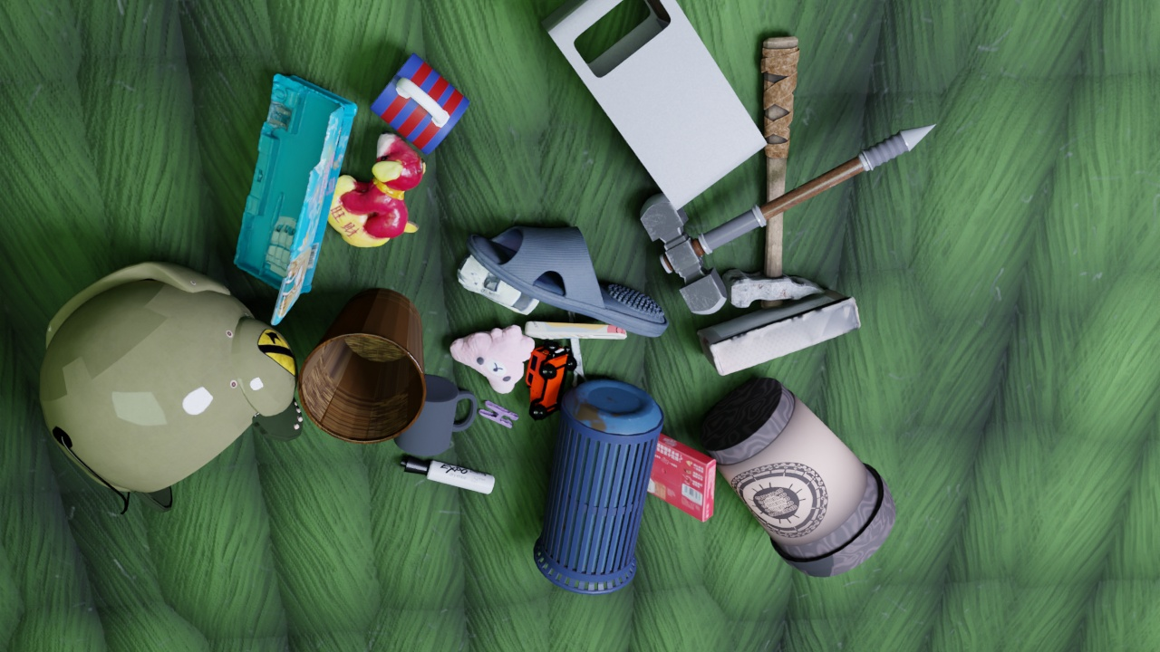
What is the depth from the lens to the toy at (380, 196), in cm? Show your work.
Edge pixels: (381, 133), (380, 246)
Actual size across the view ≈ 12.6 cm
Size in the image = √((381 − 380)² + (246 − 133)²) = 113 px
Focal length ≈ 830 px
Distance from the camera = focal length × actual size / size in the image = 830 × 12.6 / 113 = 92.5 cm
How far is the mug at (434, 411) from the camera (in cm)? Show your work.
Edge pixels: (449, 380), (412, 456)
Actual size across the view ≈ 10.7 cm
Size in the image = √((449 − 412)² + (456 − 380)²) = 85 px
Distance from the camera = focal length × actual size / size in the image = 830 × 10.7 / 85 = 104.5 cm
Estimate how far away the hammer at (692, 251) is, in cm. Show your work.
Edge pixels: (698, 315), (927, 125)
Actual size across the view ≈ 33.2 cm
Size in the image = √((927 − 698)² + (315 − 125)²) = 298 px
Distance from the camera = focal length × actual size / size in the image = 830 × 33.2 / 298 = 92.5 cm
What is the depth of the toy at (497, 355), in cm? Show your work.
Edge pixels: (454, 340), (514, 387)
Actual size across the view ≈ 9.4 cm
Size in the image = √((514 − 454)² + (387 − 340)²) = 76 px
Distance from the camera = focal length × actual size / size in the image = 830 × 9.4 / 76 = 102.7 cm
